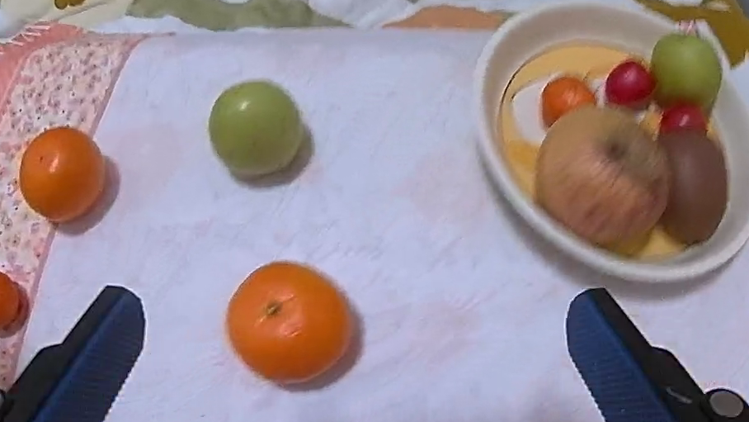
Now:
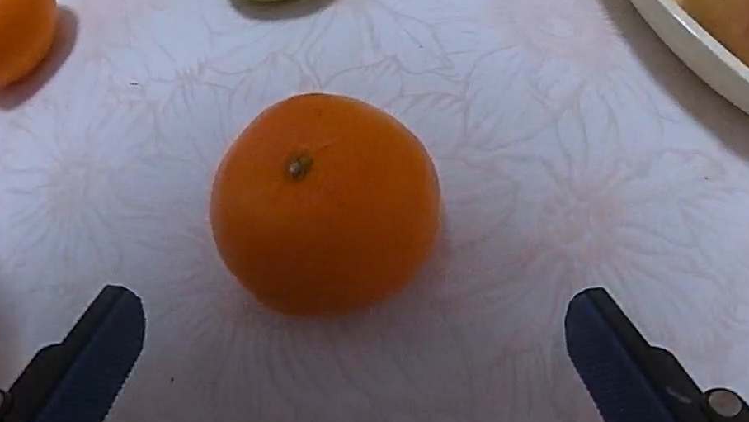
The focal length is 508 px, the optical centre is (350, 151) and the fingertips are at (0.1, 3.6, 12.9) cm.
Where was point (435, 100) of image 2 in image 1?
[359, 250]
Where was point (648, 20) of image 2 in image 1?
[505, 196]
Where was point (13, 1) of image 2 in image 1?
[75, 164]
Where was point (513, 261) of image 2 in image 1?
[400, 351]
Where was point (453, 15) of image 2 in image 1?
[377, 187]
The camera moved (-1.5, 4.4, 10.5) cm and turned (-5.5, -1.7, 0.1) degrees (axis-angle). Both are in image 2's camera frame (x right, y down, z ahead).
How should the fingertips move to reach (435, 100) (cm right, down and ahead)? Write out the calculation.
Match in image 1: (359, 250)
Lens distortion: small
Corrected for the turn = (359, 250) rotated by (5.5, 1.7, -0.1) degrees = (374, 200)
Disparity in y = 200 − 100 = 100 px
Pixels from centre = 200 − 151 = 49 px
Depth = (focal length × move down − pixels from centre × move ahead) / disparity = (508 × 4.4 − 49 × 10.5) / 100 = (2235.2 − 514.5) / 100 = 1720.7 / 100 = 17.2 cm
Right of the camera = (x − centre x) × depth / focal length = (435 − 350) × 17.2 / 508 = 2.9 cm
Down from the camera = (y − centre y) × depth / focal length = (100 − 151) × 17.2 / 508 = -1.7 cm
Offset = (right, down, depth) − fingertips = (2.9, -1.7, 17.2) − (0.1, 3.6, 12.9) = (2.8, -5.3, 4.3) cm
Between the fingers? no
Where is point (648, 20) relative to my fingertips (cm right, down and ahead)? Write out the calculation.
Match in image 1: (505, 196)
Lens distortion: too large to triangulate
Depth by eye ≈ 15.7 cm
Right of the camera ≈ 10.8 cm
Down from the camera ≈ -4.8 cm
Offset = (right, down, depth) − fingertips = (10.8, -4.8, 15.7) − (0.1, 3.6, 12.9) = (10.7, -8.4, 2.8) cm
Between the fingers? no
